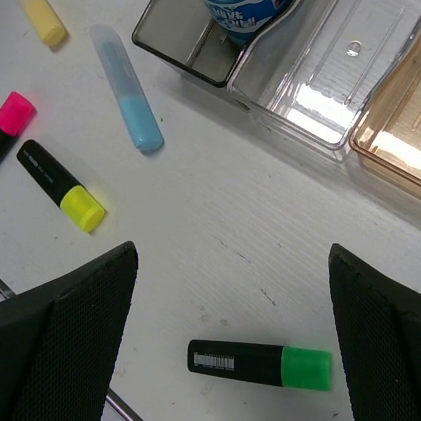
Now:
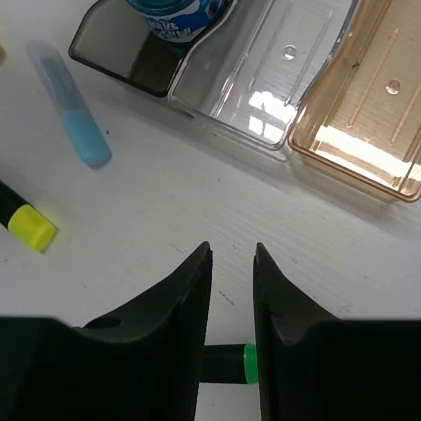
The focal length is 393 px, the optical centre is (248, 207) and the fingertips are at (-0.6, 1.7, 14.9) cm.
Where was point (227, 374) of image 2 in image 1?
[262, 374]
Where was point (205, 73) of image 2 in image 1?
[265, 65]
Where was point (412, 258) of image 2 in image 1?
out of view
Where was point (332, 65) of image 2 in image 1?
[402, 63]
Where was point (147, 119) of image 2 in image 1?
[202, 109]
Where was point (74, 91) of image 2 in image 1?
[133, 76]
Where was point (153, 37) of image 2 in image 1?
[216, 26]
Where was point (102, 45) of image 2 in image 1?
[164, 32]
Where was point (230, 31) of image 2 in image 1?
[295, 23]
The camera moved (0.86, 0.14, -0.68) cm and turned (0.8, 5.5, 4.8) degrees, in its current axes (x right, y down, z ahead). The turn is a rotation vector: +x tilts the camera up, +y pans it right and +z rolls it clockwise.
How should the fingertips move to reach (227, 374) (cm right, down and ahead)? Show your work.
Match in image 1: (262, 374)
Lens distortion: small
Corrected for the turn = (262, 374) rotated by (-0.8, -5.5, -4.8) degrees = (239, 380)
Parallax in x = 239 − 227 = 12 px
Pixels from centre = 239 − 248 = -9 px
Depth = (focal length × move right − pixels from centre × move ahead) ÷ parallax = (393 × 0.86 − (-9) × (-0.68)) ÷ 12 = (337.98 − 6.12) ÷ 12 = 331.86 ÷ 12 = 27.7 cm
Right of the camera = (x − centre x) × depth ÷ focal length = (227 − 248) × 27.7 ÷ 393 = -1.5 cm
Down from the camera = (y − centre y) × depth ÷ focal length = (374 − 207) × 27.7 ÷ 393 = 11.8 cm
Offset = (right, down, depth) − fingertips = (-1.5, 11.8, 27.7) − (-0.6, 1.7, 14.9) = (-0.9, 10.1, 12.8) cm
Between the fingers? no
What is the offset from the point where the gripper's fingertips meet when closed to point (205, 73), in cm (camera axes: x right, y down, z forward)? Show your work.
Match in image 1: (265, 65)
Lens distortion: small
Corrected for the turn = (265, 65) rotated by (-0.8, -5.5, -4.8) degrees = (216, 72)
Parallax in x = 216 − 205 = 11 px
Pixels from centre = 216 − 248 = -32 px
Depth = (focal length × move right − pixels from centre × move ahead) ÷ parallax = (393 × 0.86 − (-32) × (-0.68)) ÷ 11 = (337.98 − 21.76) ÷ 11 = 316.22 ÷ 11 = 28.7 cm
Right of the camera = (x − centre x) × depth ÷ focal length = (205 − 248) × 28.7 ÷ 393 = -3.1 cm
Down from the camera = (y − centre y) × depth ÷ focal length = (73 − 207) × 28.7 ÷ 393 = -9.8 cm
Offset = (right, down, depth) − fingertips = (-3.1, -9.8, 28.7) − (-0.6, 1.7, 14.9) = (-2.5, -11.5, 13.8) cm
Between the fingers? no
